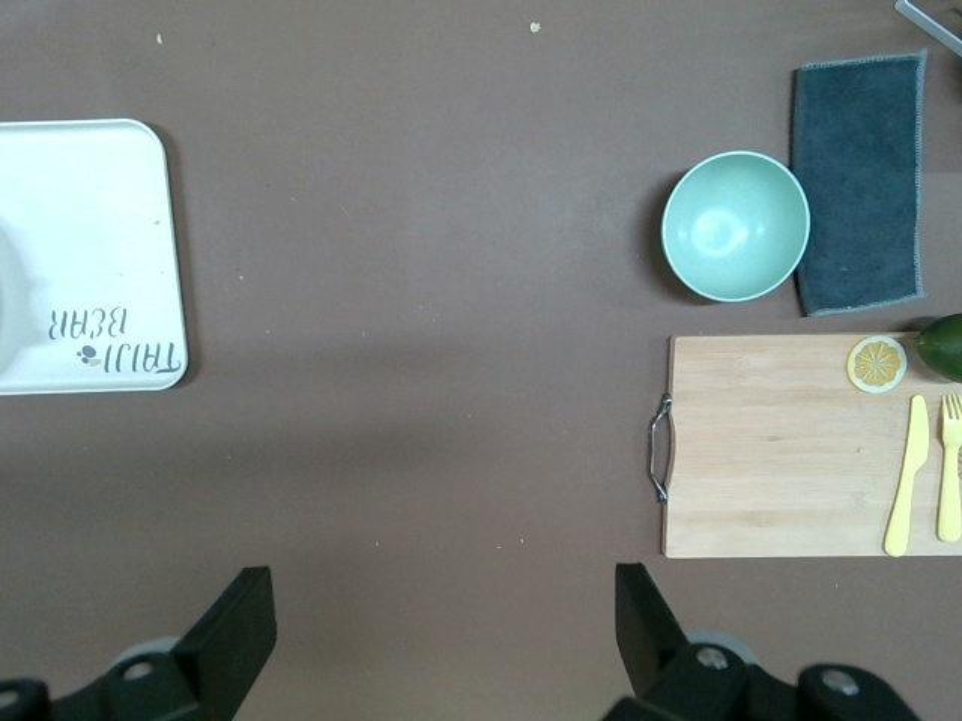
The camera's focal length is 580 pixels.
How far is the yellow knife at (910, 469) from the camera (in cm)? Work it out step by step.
Real span ≈ 16.8 cm
Opposite edges: (894, 556), (924, 401)
Apparent span = sqrt((924 - 894)^2 + (556 - 401)^2) = 158 px
Distance = focal length * real span / apparent span = 580 * 16.8 / 158 = 61.7 cm
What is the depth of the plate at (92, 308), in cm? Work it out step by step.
Real span ≈ 27.2 cm
Opposite edges: (86, 120), (94, 392)
Apparent span = sqrt((94 - 86)^2 + (392 - 120)^2) = 272 px
Distance = focal length * real span / apparent span = 580 * 27.2 / 272 = 58.0 cm
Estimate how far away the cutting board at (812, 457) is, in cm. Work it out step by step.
Real span ≈ 23.5 cm
Opposite edges: (812, 335), (812, 555)
Apparent span = 555 - 335 = 220 px
Distance = focal length * real span / apparent span = 580 * 23.5 / 220 = 62.0 cm
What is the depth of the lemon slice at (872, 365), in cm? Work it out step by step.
Real span ≈ 6.0 cm
Opposite edges: (847, 365), (907, 365)
Apparent span = 907 - 847 = 60 px
Distance = focal length * real span / apparent span = 580 * 6.0 / 60 = 58.0 cm
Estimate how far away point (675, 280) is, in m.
0.581
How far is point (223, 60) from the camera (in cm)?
55.6
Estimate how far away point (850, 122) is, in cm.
55.2
